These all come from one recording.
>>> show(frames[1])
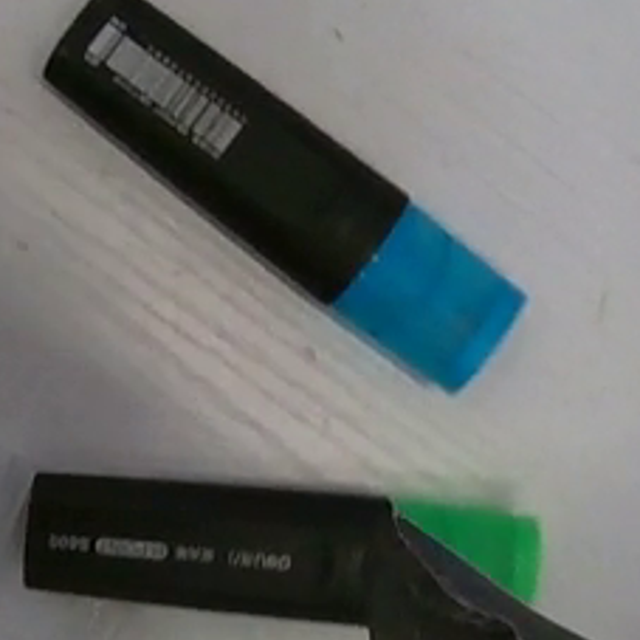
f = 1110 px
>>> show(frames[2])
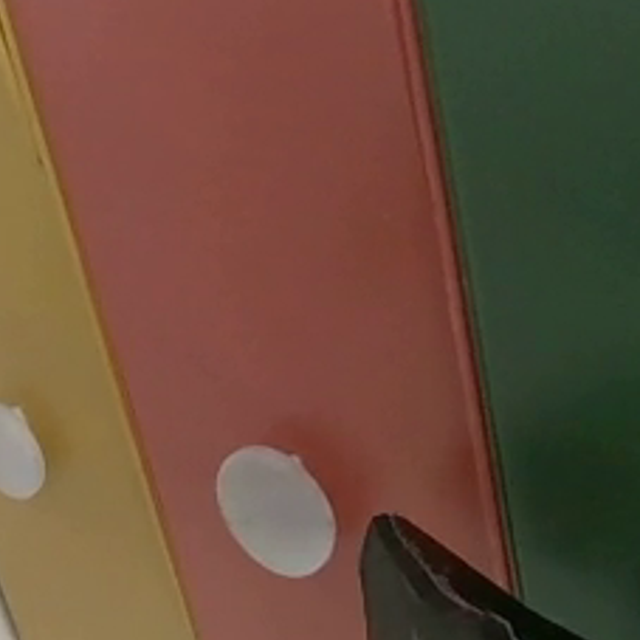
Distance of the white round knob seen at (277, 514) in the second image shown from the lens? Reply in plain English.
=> Close to 0.167m.
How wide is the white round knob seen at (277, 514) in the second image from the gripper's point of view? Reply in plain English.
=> Around 0.022m, I'd say.
